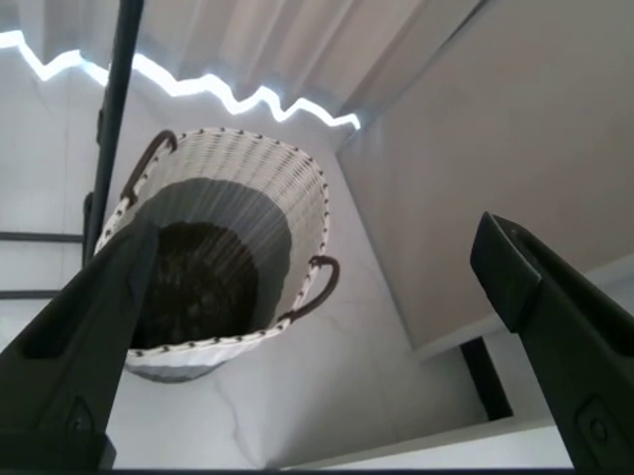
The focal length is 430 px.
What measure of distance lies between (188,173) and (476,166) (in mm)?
803

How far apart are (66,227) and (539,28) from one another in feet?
4.132

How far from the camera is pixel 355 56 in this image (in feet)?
4.701

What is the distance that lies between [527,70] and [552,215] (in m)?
0.378

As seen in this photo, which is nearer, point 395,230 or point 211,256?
point 211,256

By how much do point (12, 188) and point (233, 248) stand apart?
1.761 ft

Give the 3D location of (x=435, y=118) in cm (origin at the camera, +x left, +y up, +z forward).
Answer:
(-35.3, 36.2, 132.1)

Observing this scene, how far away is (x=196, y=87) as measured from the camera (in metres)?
1.368

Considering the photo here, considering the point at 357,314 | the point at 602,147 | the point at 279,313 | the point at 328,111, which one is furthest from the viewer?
the point at 328,111

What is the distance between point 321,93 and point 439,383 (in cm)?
106.0

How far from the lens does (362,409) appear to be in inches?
45.11

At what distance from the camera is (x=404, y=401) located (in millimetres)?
1224

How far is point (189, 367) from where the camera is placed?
699 millimetres

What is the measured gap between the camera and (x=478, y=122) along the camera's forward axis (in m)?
1.218

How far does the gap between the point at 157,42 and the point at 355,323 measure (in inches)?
40.85

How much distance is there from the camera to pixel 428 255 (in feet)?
4.299

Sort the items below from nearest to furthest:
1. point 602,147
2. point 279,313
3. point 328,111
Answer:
point 279,313, point 602,147, point 328,111

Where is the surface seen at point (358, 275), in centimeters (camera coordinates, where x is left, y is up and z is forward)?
(-12.7, -11.7, 136.0)

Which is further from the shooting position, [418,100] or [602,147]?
[418,100]

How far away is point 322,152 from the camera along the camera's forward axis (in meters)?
1.550

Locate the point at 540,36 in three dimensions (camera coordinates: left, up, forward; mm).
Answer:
(-555, 502, 1101)

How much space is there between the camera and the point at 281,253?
3.010 feet
